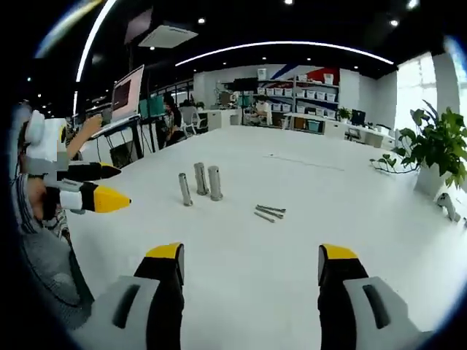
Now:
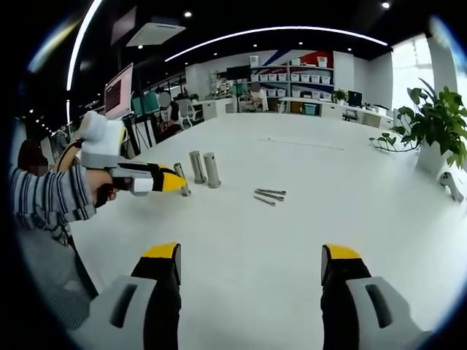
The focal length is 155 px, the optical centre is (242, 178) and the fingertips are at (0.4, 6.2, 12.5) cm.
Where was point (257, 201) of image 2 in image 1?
[257, 217]
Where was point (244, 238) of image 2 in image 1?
[243, 251]
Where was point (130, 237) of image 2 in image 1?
[130, 241]
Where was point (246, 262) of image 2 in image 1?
[246, 274]
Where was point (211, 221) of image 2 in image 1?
[212, 232]
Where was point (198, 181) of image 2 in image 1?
[201, 192]
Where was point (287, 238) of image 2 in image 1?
[285, 253]
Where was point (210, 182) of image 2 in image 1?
[212, 195]
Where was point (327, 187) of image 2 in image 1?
[326, 206]
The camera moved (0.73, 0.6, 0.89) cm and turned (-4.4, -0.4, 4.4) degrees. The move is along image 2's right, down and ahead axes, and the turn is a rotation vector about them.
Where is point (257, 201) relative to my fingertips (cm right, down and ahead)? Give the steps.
In image 1: (257, 217)
Lens distortion: small
Without the rotation = (257, 217) rotated by (4.4, 0.4, -4.4) degrees = (260, 203)
Parallax in x = 260 − 257 = 3 px, too small to triangulate
Estimated depth ≈ 24.6 cm
Right of the camera = (x − centre x) × depth / focal length = (257 − 242) × 24.6 / 155 = 2.4 cm
Down from the camera = (y − centre y) × depth / focal length = (201 − 178) × 24.6 / 155 = 3.7 cm
From the fingertips = (right, down, depth) − fingertips = (2.4, 3.7, 24.6) − (0.4, 6.2, 12.5) = (2.0, -2.5, 12.1) cm
Would closing now pinch that exact spot? no
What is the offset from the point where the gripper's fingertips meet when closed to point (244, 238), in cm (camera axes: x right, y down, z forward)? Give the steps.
In image 1: (243, 251)
Lens distortion: small
Without the rotation = (243, 251) rotated by (4.4, 0.4, -4.4) degrees = (249, 237)
Parallax in x = 249 − 244 = 5 px, too small to triangulate
Estimated depth ≈ 18.6 cm
Right of the camera ≈ 0.2 cm
Down from the camera ≈ 7.7 cm
From the fingertips = (right, down, depth) − fingertips = (0.2, 7.7, 18.6) − (0.4, 6.2, 12.5) = (-0.2, 1.5, 6.1) cm
Would closing now pinch that exact spot? no
